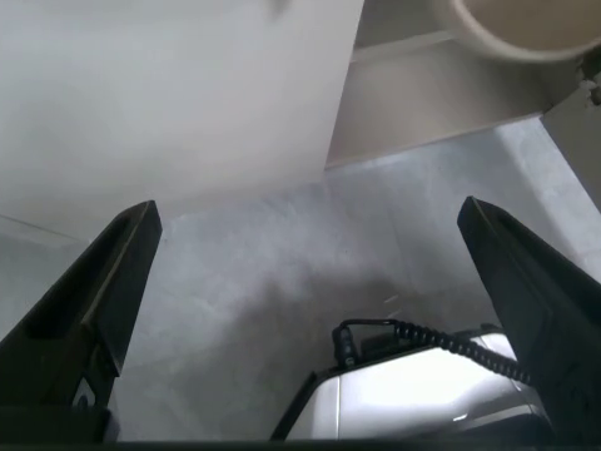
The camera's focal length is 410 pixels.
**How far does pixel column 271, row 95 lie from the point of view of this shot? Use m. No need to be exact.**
Roughly 0.35 m.

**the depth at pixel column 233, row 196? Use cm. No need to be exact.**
Roughly 60 cm.

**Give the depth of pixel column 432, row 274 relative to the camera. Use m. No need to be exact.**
Roughly 0.73 m.

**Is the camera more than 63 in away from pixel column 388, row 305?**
No.

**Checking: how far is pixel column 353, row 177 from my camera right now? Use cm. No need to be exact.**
Roughly 75 cm.

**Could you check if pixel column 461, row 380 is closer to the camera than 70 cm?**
Yes.

